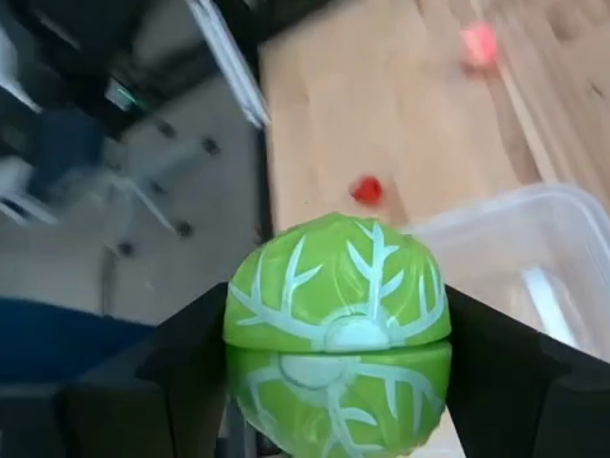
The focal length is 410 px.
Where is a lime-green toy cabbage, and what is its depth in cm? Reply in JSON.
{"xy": [339, 323], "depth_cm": 7.5}
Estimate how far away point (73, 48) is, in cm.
52.0
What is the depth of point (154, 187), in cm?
197.9
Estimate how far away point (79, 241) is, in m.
2.223
